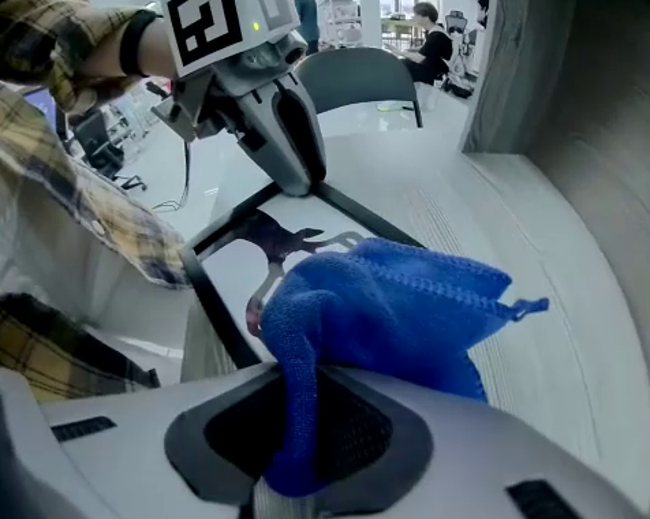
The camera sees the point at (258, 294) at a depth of 14.8 centimeters.
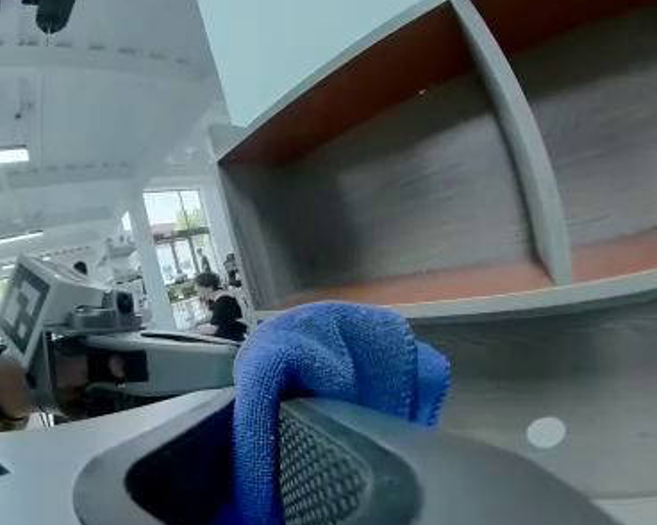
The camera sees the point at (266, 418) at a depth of 9.2 centimeters.
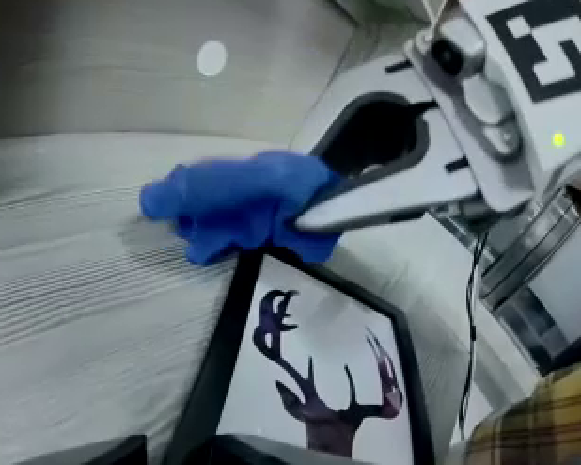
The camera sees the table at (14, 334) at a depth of 8.1 centimeters.
